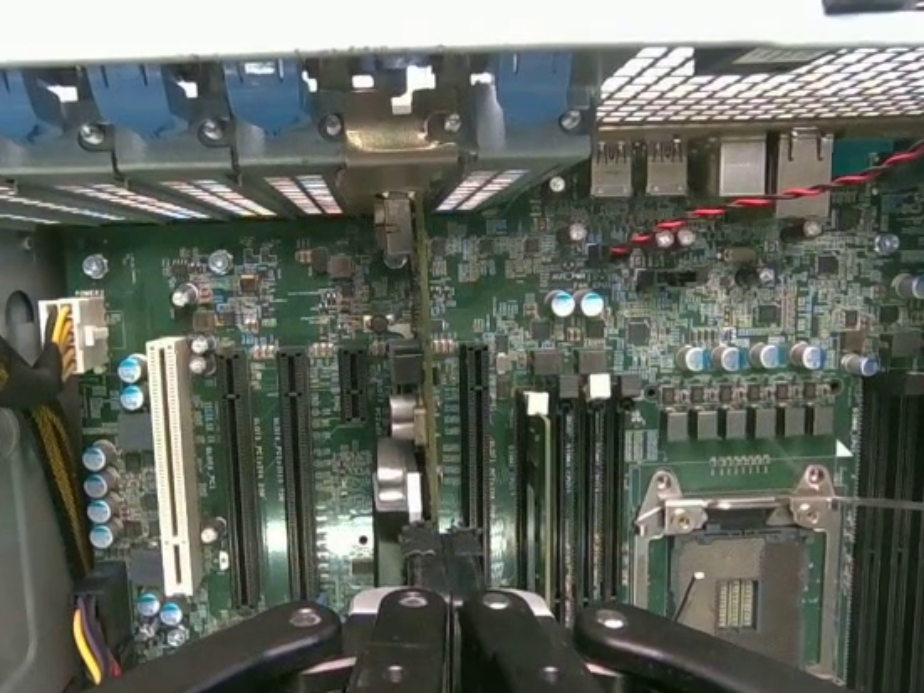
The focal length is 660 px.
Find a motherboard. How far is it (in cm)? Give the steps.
Pixel: (634, 381)
Opposite edges: (82, 429), (860, 425)
Size in pixels = sqrt((860 - 82)**2 + (429 - 425)**2) = 778 px
Physical size ~ 27.5 cm
Distance = focal length * physical size / size in pixels = 660 * 27.5 / 778 = 23.3 cm
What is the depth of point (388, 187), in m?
0.137
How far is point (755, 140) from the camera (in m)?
0.194
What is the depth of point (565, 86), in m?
0.101
